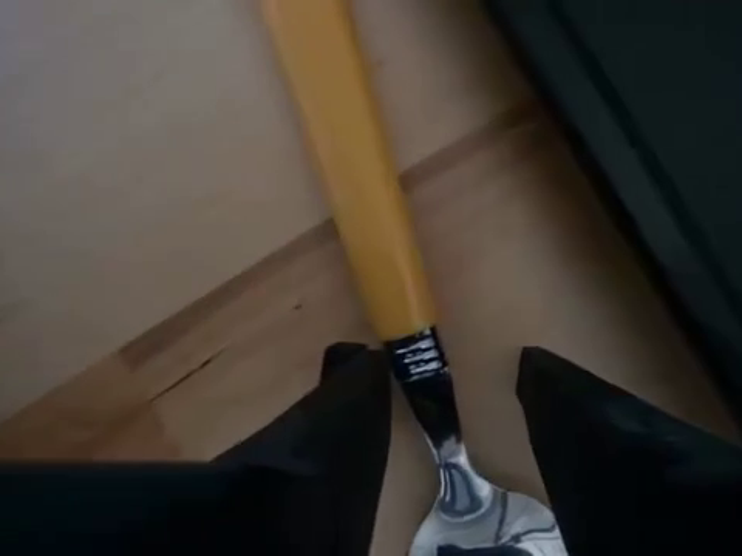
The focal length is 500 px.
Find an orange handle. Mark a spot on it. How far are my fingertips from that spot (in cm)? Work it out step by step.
Where the fingertips would meet: pixel (463, 369), depth ≈ 11.0 cm
Orange handle: pixel (353, 170), depth ≈ 9.9 cm
Forward = object depth − fingertip depth = 9.9 − 11.0 = -1.1 cm
Right of the fingertips ≈ -2.3 cm
Down from the fingertips ≈ -4.1 cm
Total distance = √(forward² + right² + down²) = √((-1.1)² + (-2.3)² + (-4.1)²) = 4.8 cm
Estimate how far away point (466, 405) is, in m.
0.113
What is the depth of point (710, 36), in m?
0.111
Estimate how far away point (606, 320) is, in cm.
11.6
